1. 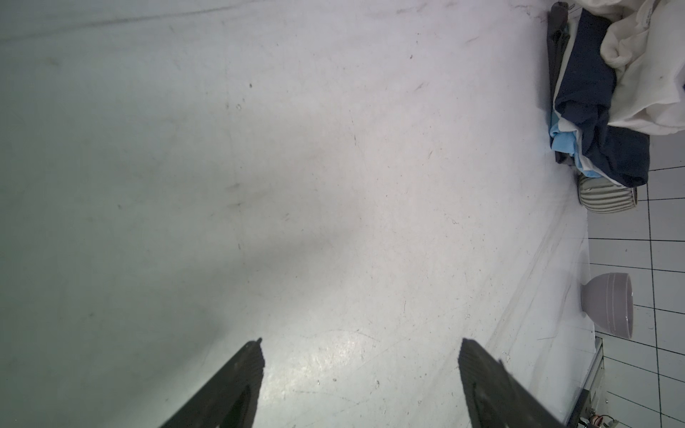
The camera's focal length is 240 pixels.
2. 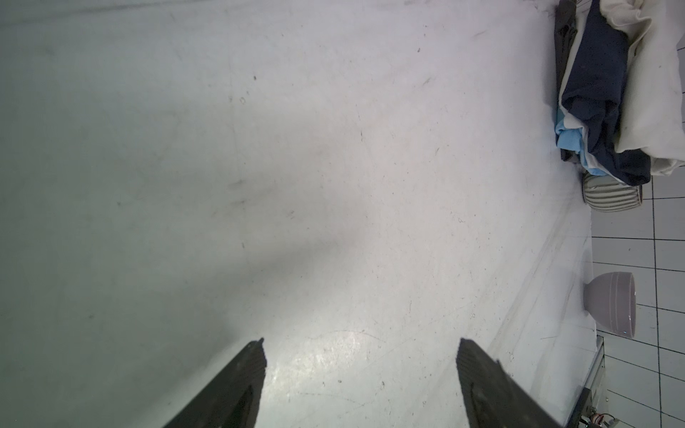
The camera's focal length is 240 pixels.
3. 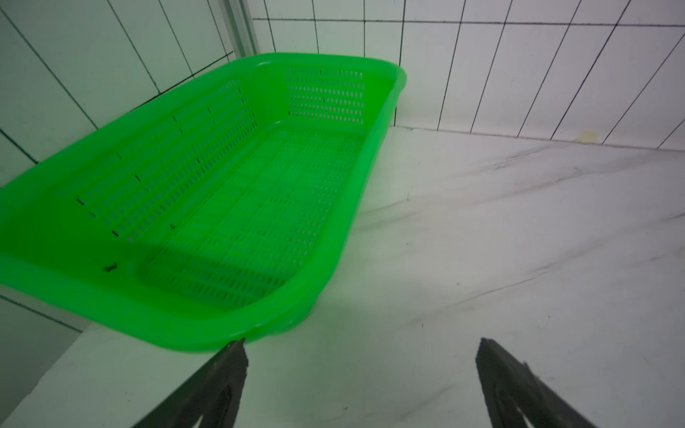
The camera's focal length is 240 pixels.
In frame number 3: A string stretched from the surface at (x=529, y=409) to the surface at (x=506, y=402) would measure 0.014 m.
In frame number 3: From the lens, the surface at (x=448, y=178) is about 0.355 m away.
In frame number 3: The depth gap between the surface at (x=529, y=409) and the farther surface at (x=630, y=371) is 0.133 m.
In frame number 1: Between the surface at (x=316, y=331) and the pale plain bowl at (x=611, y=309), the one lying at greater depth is the pale plain bowl at (x=611, y=309).
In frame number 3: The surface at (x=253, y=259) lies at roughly 0.258 m from the camera.
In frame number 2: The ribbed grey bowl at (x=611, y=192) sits 0.433 m from the camera.
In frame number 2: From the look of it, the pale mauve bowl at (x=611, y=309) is 0.429 m from the camera.
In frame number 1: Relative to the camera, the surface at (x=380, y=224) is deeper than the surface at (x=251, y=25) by 0.048 m.
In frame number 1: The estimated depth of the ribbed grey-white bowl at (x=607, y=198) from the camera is 0.440 m.
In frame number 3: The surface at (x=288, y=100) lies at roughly 0.407 m from the camera.
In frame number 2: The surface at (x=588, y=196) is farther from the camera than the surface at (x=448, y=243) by 0.263 m.
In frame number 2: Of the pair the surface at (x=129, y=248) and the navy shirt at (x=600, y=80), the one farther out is the navy shirt at (x=600, y=80).
